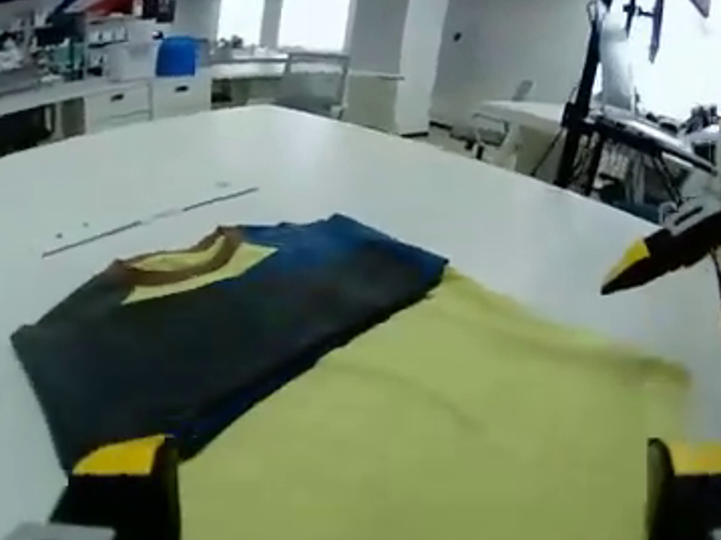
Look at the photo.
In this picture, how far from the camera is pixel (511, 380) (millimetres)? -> I'd say 266 millimetres.
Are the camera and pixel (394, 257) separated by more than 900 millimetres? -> No
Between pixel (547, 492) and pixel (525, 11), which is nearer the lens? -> pixel (547, 492)
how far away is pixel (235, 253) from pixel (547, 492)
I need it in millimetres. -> approx 314 millimetres
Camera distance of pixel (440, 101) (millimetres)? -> 4776 millimetres or so.
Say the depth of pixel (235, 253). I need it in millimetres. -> 376 millimetres, roughly.
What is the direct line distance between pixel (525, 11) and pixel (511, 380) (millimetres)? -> ~4864 millimetres
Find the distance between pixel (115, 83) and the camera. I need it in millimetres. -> Its depth is about 1927 millimetres.
